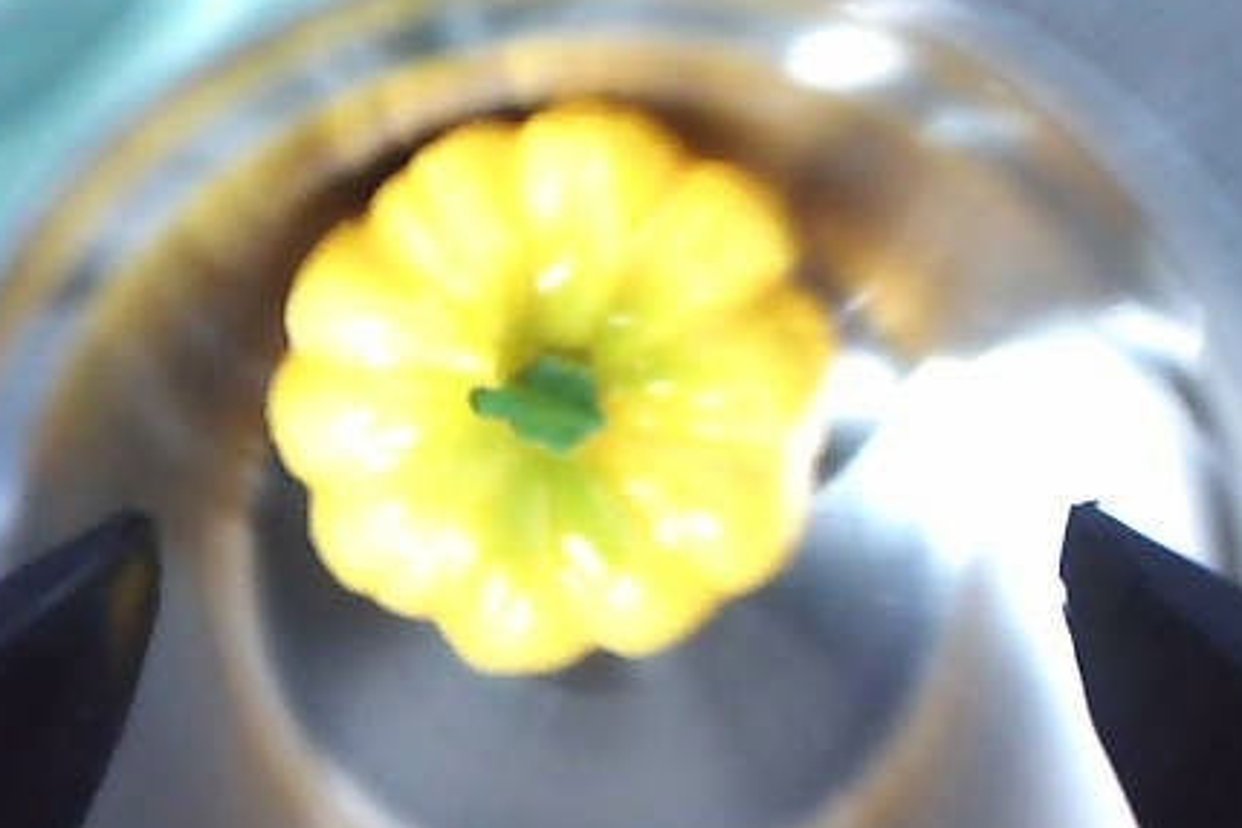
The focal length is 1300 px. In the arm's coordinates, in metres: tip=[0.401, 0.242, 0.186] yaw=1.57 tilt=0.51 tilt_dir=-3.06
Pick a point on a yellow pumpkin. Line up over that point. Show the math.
Yellow pumpkin: at (548, 386)
Going straight down, the gripper lands at: (628, 513)
Error right in the picture ≈ -0.011 m
Error up in the picture ≈ 0.016 m
Picture right, in the arm's axes = (cos(yaw), sin(yaw)) = (cos(1.57), sin(1.57)) = (0.001, 1.000)
Picture up, in the arm's axes = (-sin(yaw), cos(yaw)) = (-1.000, 0.001)
Move = error right · picture right + error up · picture up = -0.011 · (0.001, 1.000) + 0.016 · (-1.000, 0.001) = (-0.016, -0.011) m
Goal = tip + move = (0.401, 0.242) + (-0.016, -0.011) = (0.385, 0.231) m
Length of the move = √((-0.016)² + (-0.011)²) = 0.019 m
Already lined up (within 0.02 m)? 0.019 < 0.02, so yes
